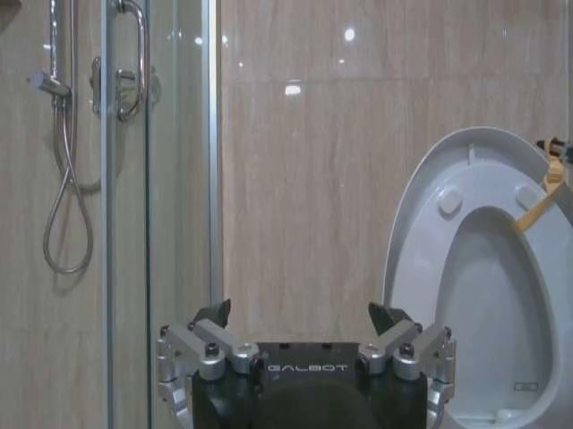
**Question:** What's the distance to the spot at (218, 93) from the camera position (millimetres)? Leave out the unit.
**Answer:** 919

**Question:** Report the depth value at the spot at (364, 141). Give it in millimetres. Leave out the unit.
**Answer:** 929

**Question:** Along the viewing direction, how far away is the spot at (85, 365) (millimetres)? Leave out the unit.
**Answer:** 972

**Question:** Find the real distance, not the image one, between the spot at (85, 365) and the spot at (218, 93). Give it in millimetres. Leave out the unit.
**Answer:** 805

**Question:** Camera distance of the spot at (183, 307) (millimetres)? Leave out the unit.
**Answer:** 762

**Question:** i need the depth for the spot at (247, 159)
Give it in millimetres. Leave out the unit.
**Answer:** 955

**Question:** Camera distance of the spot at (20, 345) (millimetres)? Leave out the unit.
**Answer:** 982

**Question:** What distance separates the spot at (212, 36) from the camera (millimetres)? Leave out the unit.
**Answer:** 924

